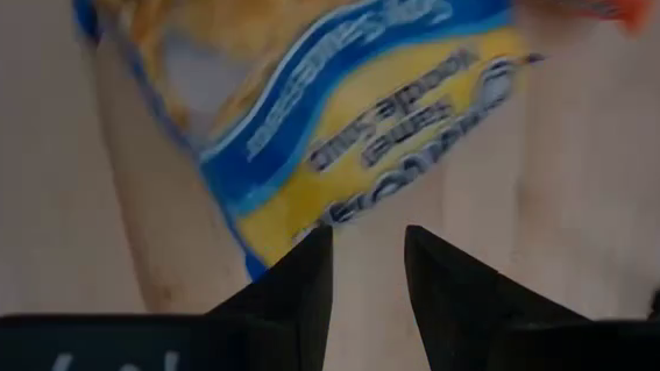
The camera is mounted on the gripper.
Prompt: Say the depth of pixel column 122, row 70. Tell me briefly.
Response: I'd say 134 millimeters.

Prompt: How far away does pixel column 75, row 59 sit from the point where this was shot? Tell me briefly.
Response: 129 millimeters.

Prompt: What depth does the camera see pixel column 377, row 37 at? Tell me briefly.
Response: It's roughly 115 millimeters from the lens.

